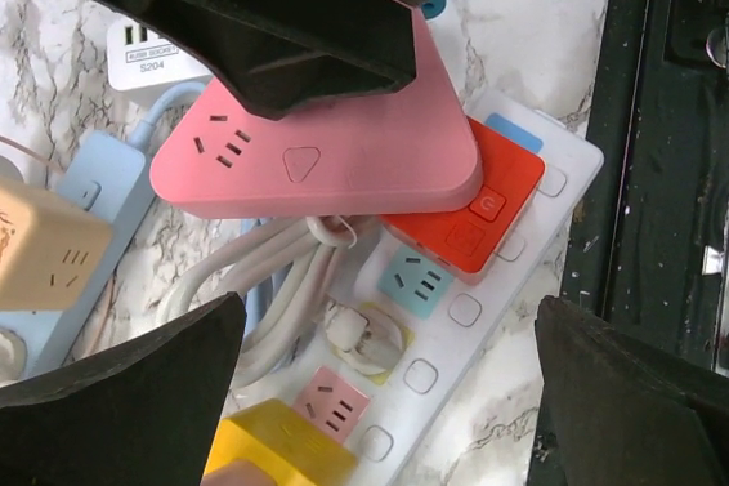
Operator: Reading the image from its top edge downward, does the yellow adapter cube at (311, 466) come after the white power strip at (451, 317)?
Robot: Yes
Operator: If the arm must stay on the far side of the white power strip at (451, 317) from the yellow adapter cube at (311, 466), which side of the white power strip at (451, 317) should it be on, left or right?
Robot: Right
